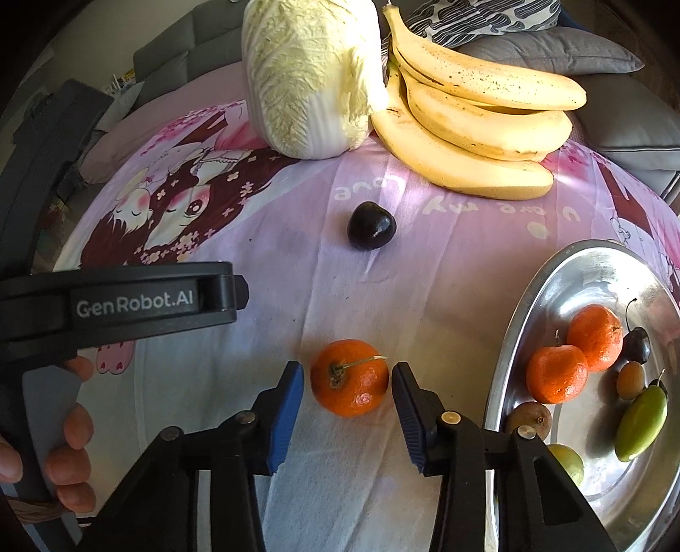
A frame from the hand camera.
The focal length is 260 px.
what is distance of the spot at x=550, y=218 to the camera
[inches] 6.1 inches
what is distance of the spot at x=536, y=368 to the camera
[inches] 3.9 inches
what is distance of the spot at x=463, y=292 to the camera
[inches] 5.6 inches
